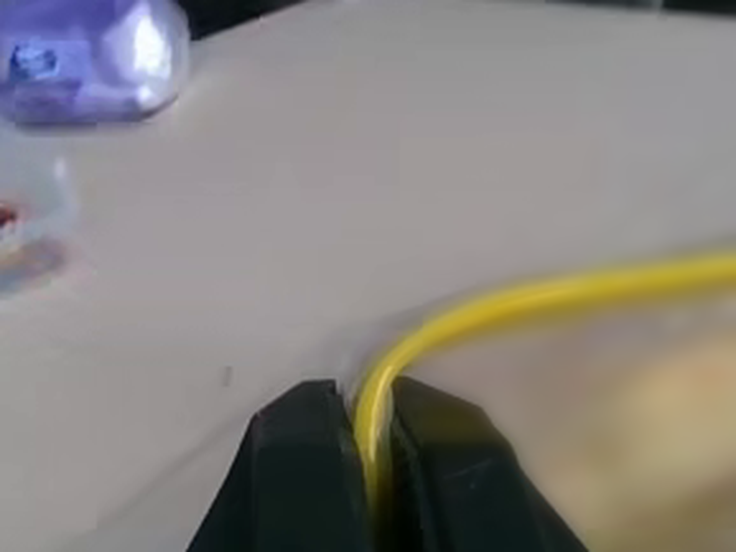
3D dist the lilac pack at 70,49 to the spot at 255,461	52 centimeters
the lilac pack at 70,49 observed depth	55 centimeters
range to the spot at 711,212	40 centimeters
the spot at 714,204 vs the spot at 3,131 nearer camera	the spot at 714,204
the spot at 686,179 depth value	43 centimeters
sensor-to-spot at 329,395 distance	9 centimeters
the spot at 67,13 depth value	55 centimeters
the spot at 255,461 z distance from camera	8 centimeters
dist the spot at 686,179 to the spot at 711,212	3 centimeters
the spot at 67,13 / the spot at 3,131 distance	8 centimeters
